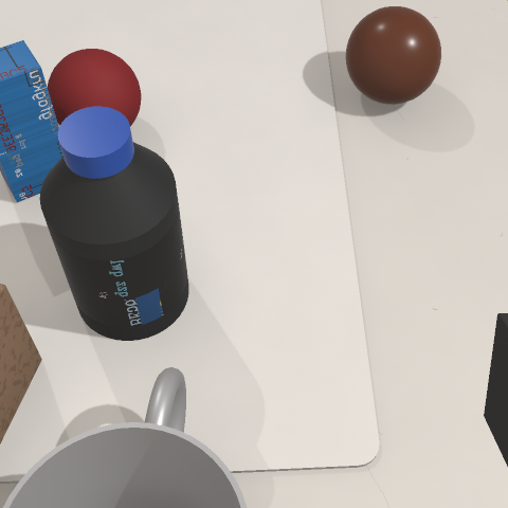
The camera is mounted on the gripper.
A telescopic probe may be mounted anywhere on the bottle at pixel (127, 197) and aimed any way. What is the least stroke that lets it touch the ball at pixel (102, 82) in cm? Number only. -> 7.1
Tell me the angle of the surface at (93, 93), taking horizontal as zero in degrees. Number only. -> 46
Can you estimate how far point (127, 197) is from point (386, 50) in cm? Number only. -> 22.0
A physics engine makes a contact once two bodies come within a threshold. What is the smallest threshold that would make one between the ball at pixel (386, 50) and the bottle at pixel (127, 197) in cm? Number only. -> 16.9
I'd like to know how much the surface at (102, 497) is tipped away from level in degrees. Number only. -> 84
